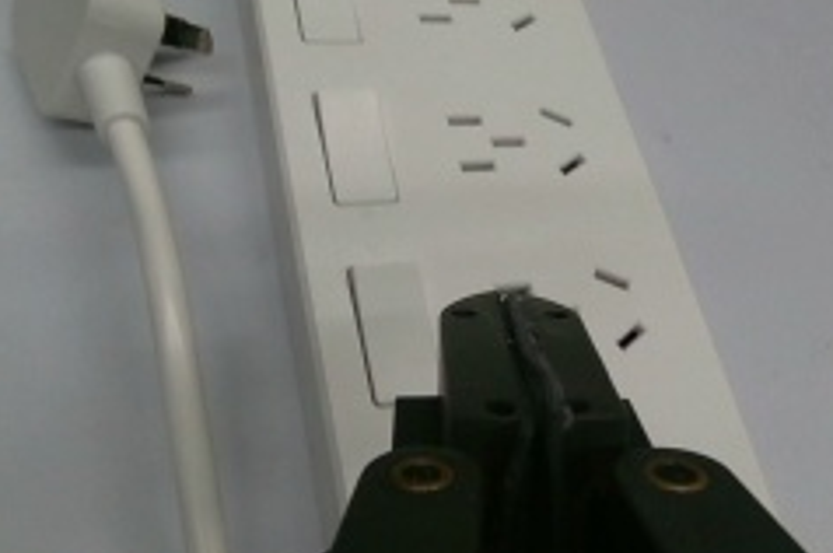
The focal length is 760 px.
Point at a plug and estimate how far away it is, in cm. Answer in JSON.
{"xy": [89, 5], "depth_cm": 14.8}
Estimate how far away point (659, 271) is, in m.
0.168
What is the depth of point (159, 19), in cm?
15.7
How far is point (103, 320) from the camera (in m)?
0.159
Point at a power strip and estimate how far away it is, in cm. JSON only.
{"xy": [463, 176], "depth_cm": 16.6}
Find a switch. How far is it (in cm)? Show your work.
Location: (355, 148)
Endpoints: (327, 152), (386, 140)
Apparent size = √((386 - 327)² + (152 - 140)²) = 60 px
Actual size ≈ 1.3 cm
Depth = focal length · actual size / apparent size = 760 · 1.3 / 60 = 16.5 cm
